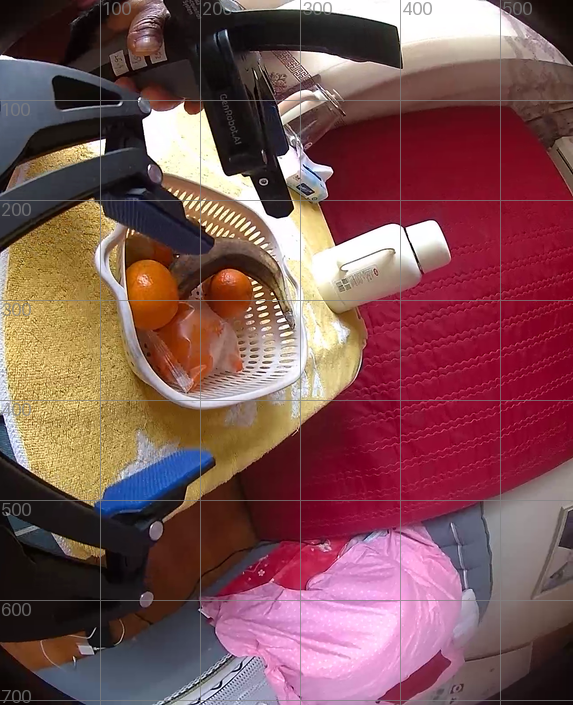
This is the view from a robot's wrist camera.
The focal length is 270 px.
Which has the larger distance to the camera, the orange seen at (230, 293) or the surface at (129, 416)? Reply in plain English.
The orange seen at (230, 293) is further away.
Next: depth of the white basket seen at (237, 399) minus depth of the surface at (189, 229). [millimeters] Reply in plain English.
The gap is 65 millimetres.
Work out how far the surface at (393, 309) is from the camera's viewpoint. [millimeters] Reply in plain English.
Close to 905 millimetres.
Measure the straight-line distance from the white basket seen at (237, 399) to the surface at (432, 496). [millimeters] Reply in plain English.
Close to 1048 millimetres.
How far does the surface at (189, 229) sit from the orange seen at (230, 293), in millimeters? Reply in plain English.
approx 110 millimetres
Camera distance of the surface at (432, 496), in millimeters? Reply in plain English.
The depth is 820 millimetres.
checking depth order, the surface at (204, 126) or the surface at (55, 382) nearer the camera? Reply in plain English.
the surface at (55, 382)
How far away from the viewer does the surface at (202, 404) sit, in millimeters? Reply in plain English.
Close to 135 millimetres.
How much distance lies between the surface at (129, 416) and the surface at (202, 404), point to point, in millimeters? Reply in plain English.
Roughly 74 millimetres.
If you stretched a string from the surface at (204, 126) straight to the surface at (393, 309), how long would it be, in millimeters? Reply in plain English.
About 818 millimetres apart.
